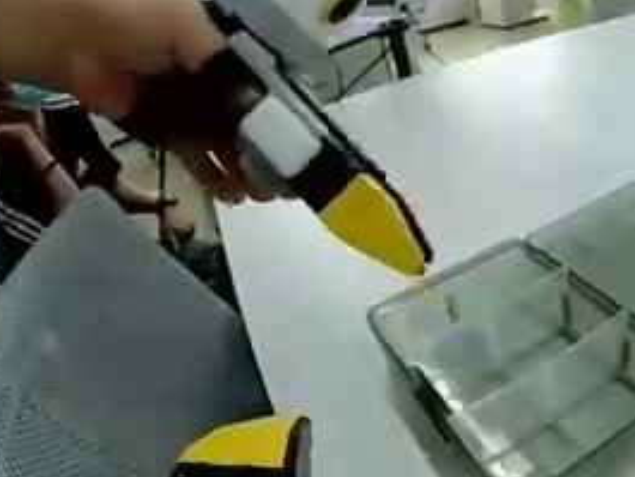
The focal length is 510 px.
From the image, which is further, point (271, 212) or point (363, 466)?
point (271, 212)

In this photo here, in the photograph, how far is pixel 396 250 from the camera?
218 millimetres

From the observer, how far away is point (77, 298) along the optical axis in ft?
0.995

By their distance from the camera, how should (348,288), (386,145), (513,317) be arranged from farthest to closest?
1. (386,145)
2. (348,288)
3. (513,317)

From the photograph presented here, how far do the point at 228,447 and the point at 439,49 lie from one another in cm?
429.5

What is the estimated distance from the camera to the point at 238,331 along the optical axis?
425mm

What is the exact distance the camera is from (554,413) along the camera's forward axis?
0.247m

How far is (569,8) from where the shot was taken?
3354mm

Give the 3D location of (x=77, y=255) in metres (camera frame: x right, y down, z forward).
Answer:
(-0.168, 0.014, 0.322)

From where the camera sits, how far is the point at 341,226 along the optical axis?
0.716 feet

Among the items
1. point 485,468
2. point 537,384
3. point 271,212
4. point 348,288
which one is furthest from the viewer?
point 271,212

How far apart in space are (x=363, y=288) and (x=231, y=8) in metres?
0.252

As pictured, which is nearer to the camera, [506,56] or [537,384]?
[537,384]

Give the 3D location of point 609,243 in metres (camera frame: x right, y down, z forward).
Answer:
(0.200, 0.006, 0.308)

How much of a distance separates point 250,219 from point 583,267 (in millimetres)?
384

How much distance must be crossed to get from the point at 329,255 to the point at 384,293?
0.291ft

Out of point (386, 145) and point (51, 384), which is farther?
point (386, 145)

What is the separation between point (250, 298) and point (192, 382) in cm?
11.9

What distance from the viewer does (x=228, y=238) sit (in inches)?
22.07

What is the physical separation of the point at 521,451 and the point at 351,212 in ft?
0.511

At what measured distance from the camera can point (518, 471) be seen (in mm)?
228

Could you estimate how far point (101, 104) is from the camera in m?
0.242

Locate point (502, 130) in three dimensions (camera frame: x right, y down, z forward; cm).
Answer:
(22.7, -13.5, 58.8)
